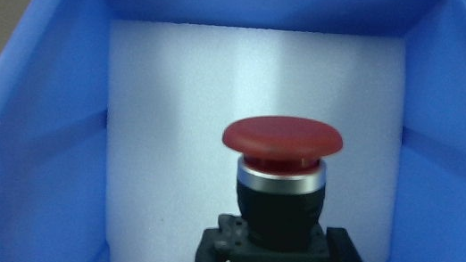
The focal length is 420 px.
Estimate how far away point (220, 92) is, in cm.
24.4
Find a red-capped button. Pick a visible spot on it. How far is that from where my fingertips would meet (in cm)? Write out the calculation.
Where the fingertips would meet: pixel (274, 253), depth ~ 16.0 cm
Red-capped button: pixel (278, 144), depth ~ 13.7 cm
Forward = object depth - fingertip depth = 13.7 - 16.0 = -2.3 cm
Right of the fingertips ~ 0.0 cm
Down from the fingertips ~ -4.4 cm
Distance = sqrt(forward**2 + right**2 + down**2) = sqrt((-2.3)**2 + 0.0**2 + (-4.4)**2) = 5.0 cm
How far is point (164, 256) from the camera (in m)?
0.254
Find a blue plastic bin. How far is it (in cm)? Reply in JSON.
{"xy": [34, 131], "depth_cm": 16.2}
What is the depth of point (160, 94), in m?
0.244
